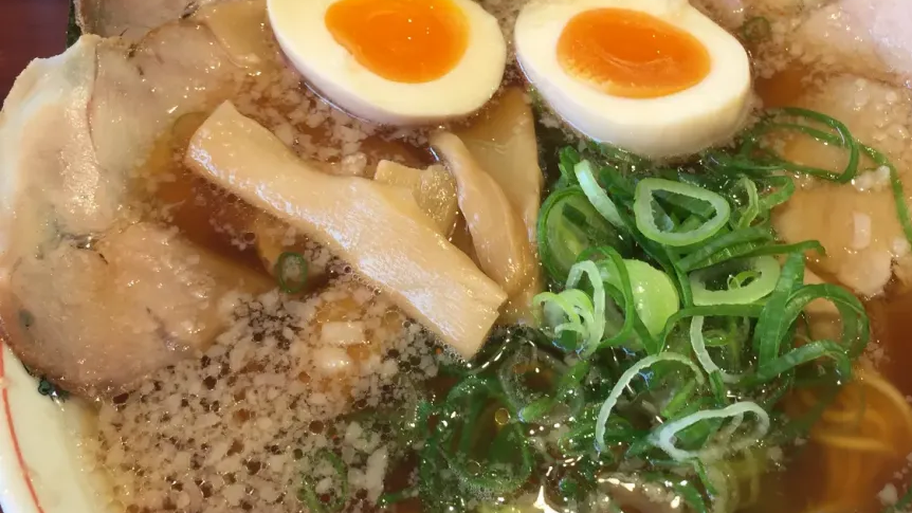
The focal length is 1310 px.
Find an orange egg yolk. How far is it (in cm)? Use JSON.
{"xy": [632, 53], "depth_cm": 29.6}
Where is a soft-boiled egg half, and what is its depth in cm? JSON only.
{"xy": [383, 38], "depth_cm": 29.6}
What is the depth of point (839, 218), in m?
0.28
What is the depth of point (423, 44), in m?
0.30
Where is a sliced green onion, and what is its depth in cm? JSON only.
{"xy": [898, 201], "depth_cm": 27.7}
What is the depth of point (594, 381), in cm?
25.5
